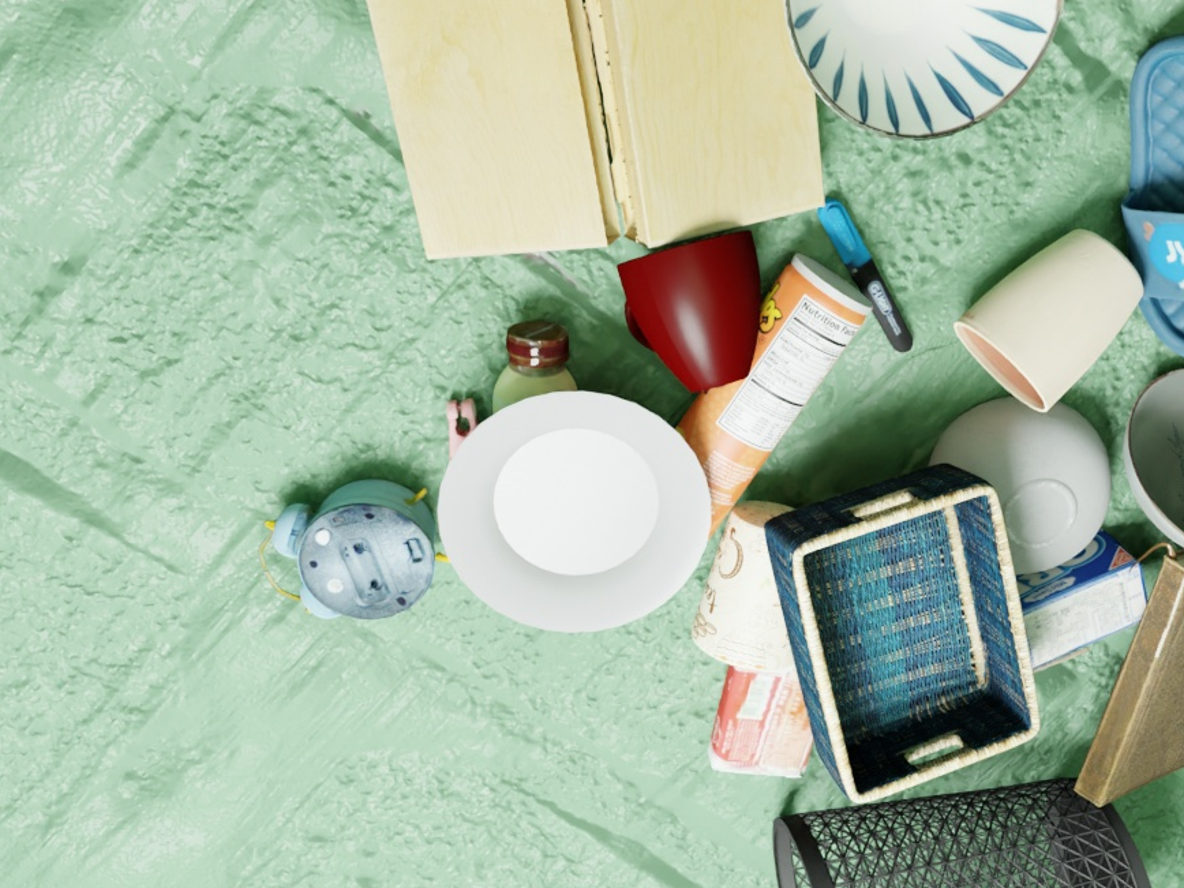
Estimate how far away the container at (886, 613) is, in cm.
83.1
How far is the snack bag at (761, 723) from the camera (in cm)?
95.2
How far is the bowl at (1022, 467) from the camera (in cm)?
89.2
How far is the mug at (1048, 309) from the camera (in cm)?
84.2
